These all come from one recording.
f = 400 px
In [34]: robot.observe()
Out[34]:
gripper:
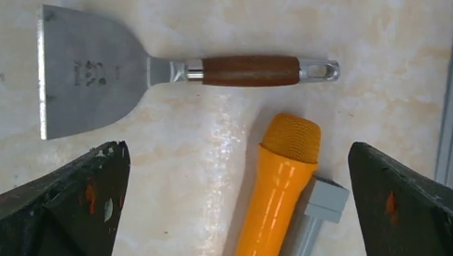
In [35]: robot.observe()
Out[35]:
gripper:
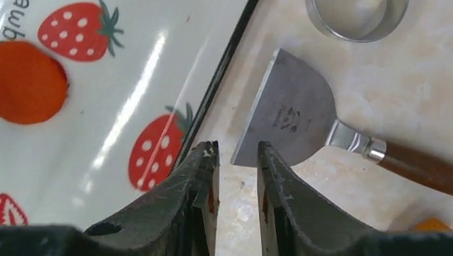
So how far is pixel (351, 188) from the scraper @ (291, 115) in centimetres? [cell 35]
8.8 cm

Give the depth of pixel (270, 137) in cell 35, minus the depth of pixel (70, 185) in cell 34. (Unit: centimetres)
20.1 cm

